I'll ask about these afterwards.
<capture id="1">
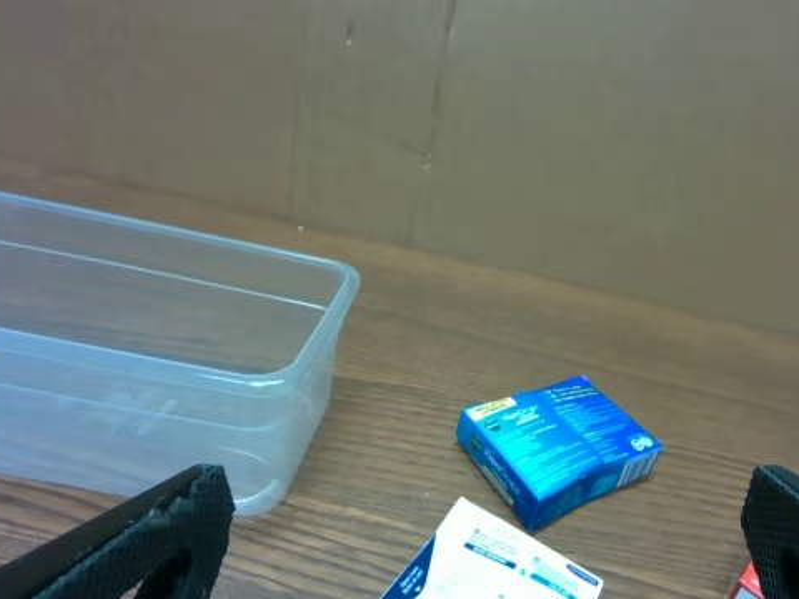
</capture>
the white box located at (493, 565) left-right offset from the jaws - right 6 millimeters
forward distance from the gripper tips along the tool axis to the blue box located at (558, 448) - 192 millimeters
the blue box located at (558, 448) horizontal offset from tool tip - right 47 millimeters
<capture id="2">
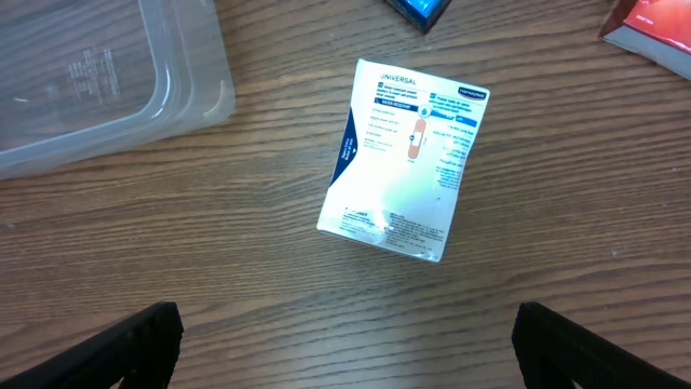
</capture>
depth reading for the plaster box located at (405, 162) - 209 millimeters
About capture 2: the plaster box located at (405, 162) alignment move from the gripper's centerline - right 37 millimeters, then up 1 millimeter
